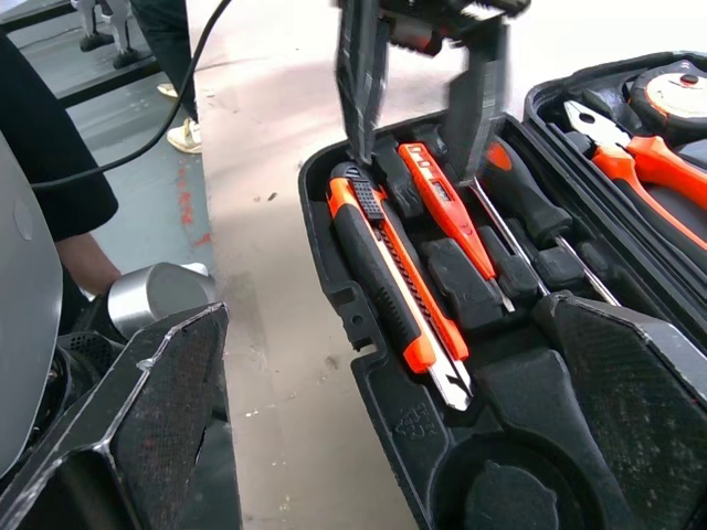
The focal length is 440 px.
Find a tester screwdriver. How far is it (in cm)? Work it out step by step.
Position in the image: (447, 205)
Endpoints: (435, 222), (463, 204)
Apparent size = sqrt((463 - 435)^2 + (222 - 204)^2) = 33 px
Real size: about 1.8 cm
Depth = focal length * real size / apparent size = 440 * 1.8 / 33 = 24.0 cm
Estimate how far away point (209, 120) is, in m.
0.347
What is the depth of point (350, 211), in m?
0.229
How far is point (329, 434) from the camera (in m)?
0.194
